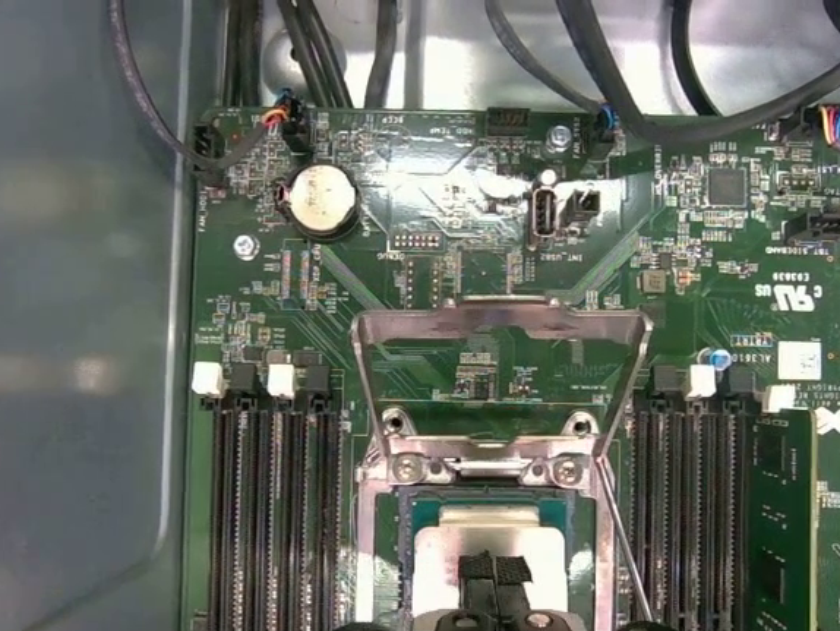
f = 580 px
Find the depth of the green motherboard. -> Approximately 16 centimeters.
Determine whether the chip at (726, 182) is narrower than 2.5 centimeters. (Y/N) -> Y
